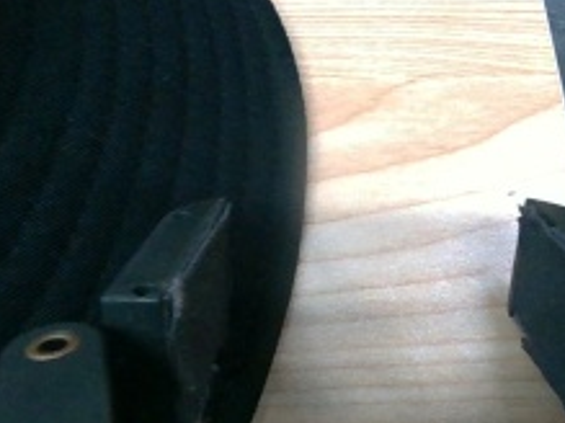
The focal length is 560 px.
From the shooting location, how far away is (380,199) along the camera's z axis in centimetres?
12.4

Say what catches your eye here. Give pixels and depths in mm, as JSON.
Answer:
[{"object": "hat", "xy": [3, 114], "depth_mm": 108}]

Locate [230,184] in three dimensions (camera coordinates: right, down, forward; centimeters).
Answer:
(-1.1, -0.6, 12.1)

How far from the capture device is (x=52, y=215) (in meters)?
0.103

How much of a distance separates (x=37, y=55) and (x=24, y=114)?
0.016 meters

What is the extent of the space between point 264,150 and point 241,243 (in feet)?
0.078

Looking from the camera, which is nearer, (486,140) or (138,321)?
(138,321)

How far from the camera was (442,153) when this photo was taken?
5.03 inches

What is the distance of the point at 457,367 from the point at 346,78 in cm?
7.8

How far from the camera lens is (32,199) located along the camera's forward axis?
103mm

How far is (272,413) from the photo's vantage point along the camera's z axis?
0.103 meters

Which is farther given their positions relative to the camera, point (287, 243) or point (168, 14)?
point (168, 14)

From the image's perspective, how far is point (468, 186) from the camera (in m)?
0.122

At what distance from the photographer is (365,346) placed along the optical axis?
0.107 m

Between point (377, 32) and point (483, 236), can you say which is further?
point (377, 32)

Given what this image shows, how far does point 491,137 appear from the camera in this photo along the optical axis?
128 mm

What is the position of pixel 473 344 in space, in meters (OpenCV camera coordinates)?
(0.036, 0.025, 0.103)

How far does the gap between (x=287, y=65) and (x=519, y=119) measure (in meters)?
0.058
